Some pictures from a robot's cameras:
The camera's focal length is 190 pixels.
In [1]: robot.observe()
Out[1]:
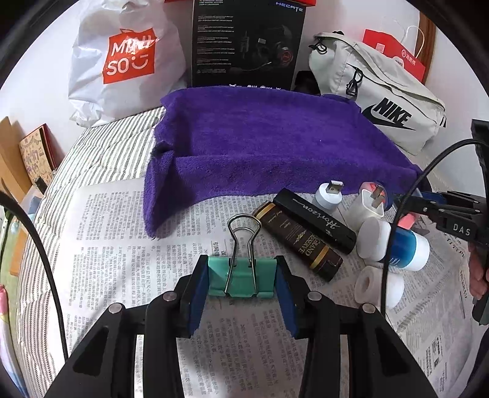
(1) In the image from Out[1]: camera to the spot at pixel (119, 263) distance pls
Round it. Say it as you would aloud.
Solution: Twelve centimetres
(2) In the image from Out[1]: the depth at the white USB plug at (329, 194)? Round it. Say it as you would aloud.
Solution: Fifteen centimetres
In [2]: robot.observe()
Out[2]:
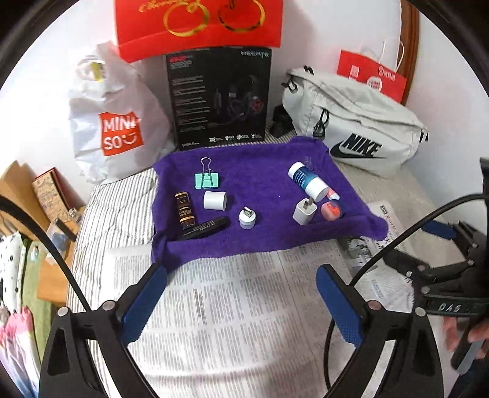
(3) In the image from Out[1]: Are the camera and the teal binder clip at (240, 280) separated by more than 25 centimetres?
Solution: Nope
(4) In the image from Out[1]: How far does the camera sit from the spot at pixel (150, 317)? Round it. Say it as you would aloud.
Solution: Six centimetres
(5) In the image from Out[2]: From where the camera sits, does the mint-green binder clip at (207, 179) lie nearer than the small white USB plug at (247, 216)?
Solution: Nope
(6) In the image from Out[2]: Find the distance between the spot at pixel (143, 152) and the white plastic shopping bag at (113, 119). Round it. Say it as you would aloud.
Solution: Nine centimetres
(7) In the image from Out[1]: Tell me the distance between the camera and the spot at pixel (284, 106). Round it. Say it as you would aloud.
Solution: Twenty-eight centimetres
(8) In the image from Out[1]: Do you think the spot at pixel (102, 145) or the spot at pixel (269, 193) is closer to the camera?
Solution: The spot at pixel (269, 193)
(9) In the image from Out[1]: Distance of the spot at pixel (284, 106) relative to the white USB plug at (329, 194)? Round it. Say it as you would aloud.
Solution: Twenty-two centimetres
